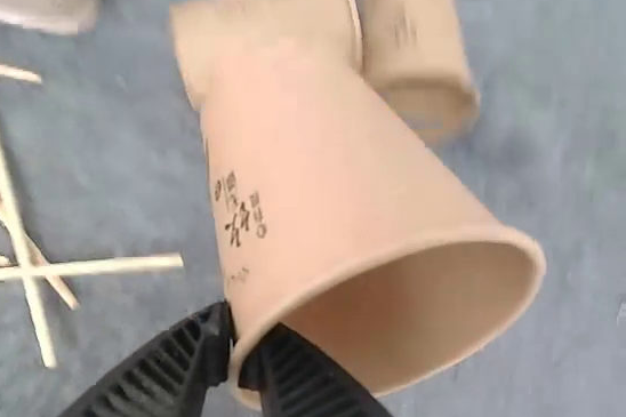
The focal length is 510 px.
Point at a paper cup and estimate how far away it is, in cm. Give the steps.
Location: (416, 64)
Edges: (364, 65), (462, 42)
Apparent size = sqrt((462 - 364)^2 + (65 - 42)^2) = 101 px
Actual size: about 5.4 cm
Depth = focal length * actual size / apparent size = 510 * 5.4 / 101 = 27.3 cm
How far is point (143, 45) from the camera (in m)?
0.296
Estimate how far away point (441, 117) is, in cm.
31.7
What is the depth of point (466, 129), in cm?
34.6
